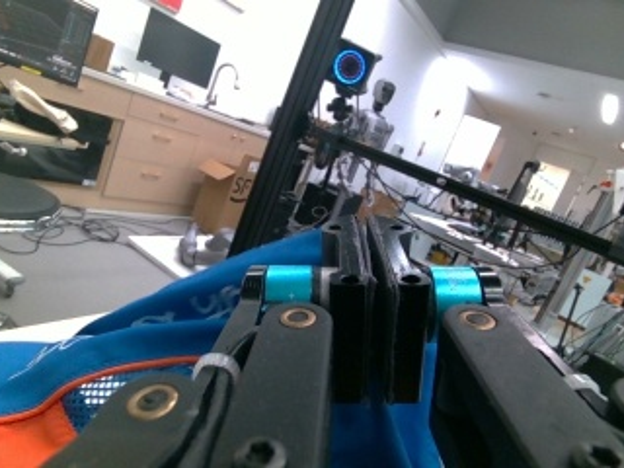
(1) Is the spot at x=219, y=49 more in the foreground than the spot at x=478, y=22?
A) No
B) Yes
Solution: B
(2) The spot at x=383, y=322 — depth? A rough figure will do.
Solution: 0.1 m.
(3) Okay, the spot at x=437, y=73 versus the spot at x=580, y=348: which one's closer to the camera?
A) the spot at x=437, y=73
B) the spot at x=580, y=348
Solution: B
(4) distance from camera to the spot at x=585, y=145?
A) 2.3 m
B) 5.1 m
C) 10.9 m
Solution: B
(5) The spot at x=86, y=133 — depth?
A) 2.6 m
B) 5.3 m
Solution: A
